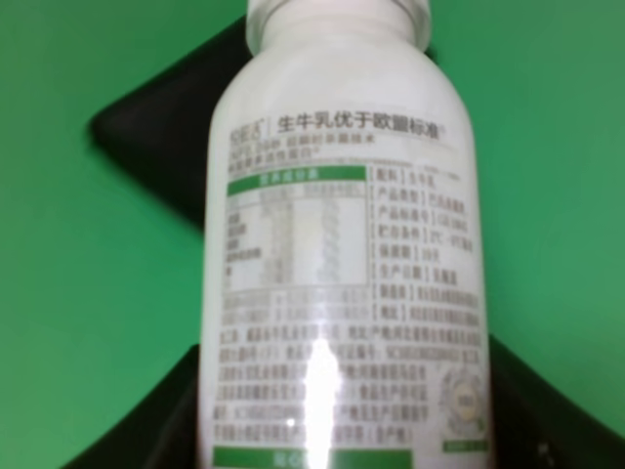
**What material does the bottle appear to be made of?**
The bottle appears to be made of plastic.

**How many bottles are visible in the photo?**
There is one bottle visible.

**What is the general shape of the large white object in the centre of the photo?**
Roughly cylindrical, with rounded shoulders

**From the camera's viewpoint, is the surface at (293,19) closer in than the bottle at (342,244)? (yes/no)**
No.

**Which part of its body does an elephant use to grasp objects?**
Its trunk

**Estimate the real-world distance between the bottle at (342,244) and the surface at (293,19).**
roughly 4.8 cm

